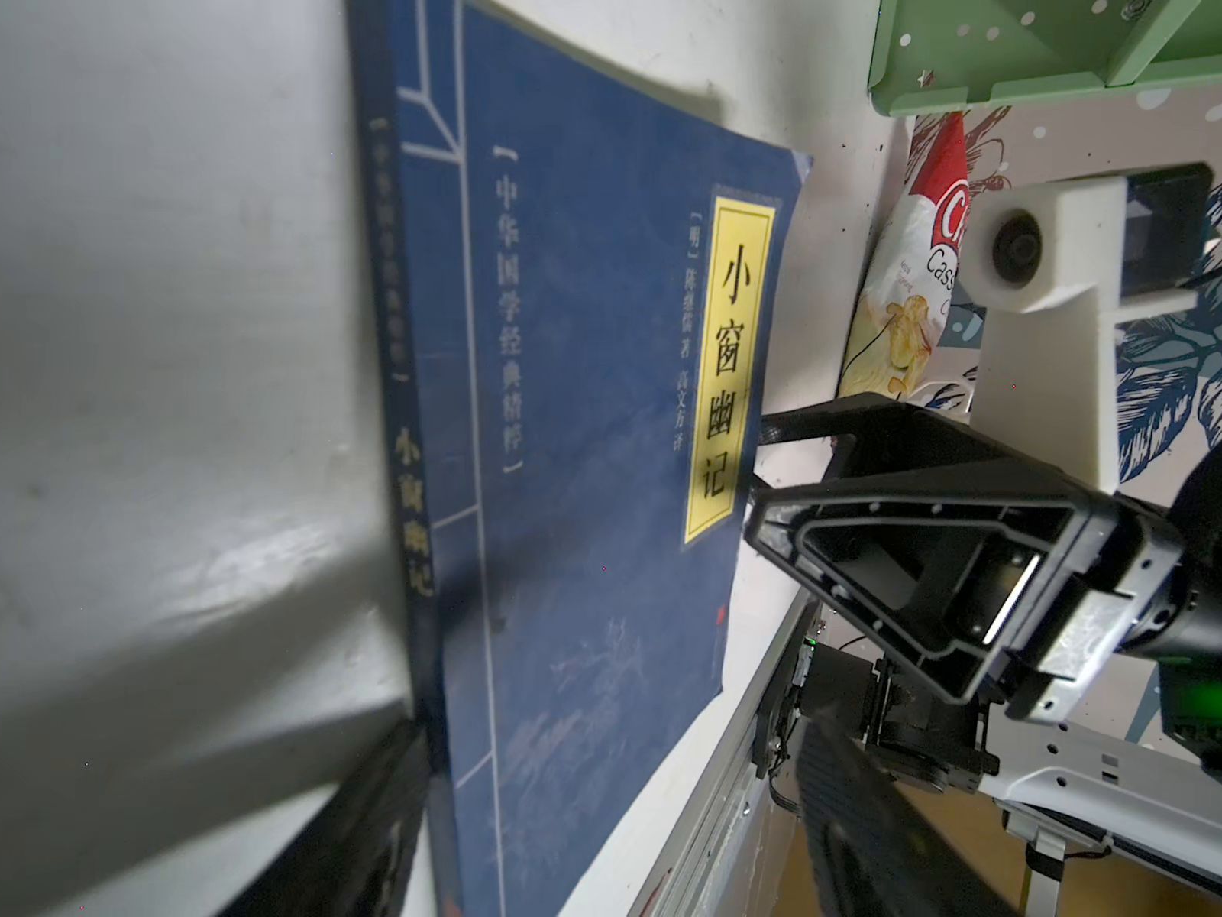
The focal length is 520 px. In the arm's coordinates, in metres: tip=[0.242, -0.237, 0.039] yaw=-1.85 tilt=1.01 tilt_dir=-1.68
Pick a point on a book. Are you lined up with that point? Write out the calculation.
Book: pixel (579, 224)
Going straight down, the gripper lands at: (509, 693)
Error right in the image ≈ 0.019 m
Error up in the image ≈ 0.085 m
Image right, in the arm's axes = (cos(yaw), sin(yaw)) = (cos(-1.85), sin(-1.85)) = (-0.276, -0.961)
Image up, in the arm's axes = (-sin(yaw), cos(yaw)) = (0.961, -0.276)
Move = error right × image right + error up × image up = 0.019 × (-0.276, -0.961) + 0.085 × (0.961, -0.276) = (0.076, -0.042) m
Target = tip + move = (0.242, -0.237) + (0.076, -0.042) = (0.318, -0.279) m
Length of the move = √(0.076² + (-0.042)²) = 0.087 m
Lined up (within 0.02 m)? 0.087 ≥ 0.02, so no
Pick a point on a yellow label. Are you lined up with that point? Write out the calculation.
Yellow label: pixel (742, 221)
Going straight down, the gripper lands at: (509, 693)
Error right in the image ≈ 0.086 m
Error up in the image ≈ 0.089 m
Image right, in the arm's axes = (cos(yaw), sin(yaw)) = (cos(-1.85), sin(-1.85)) = (-0.276, -0.961)
Image up, in the arm's axes = (-sin(yaw), cos(yaw)) = (0.961, -0.276)
Move = error right × image right + error up × image up = 0.086 × (-0.276, -0.961) + 0.089 × (0.961, -0.276) = (0.062, -0.107) m
Target = tip + move = (0.242, -0.237) + (0.062, -0.107) = (0.304, -0.344) m
Length of the move = √(0.062² + (-0.107)²) = 0.124 m
Lined up (within 0.02 m)? 0.124 ≥ 0.02, so no
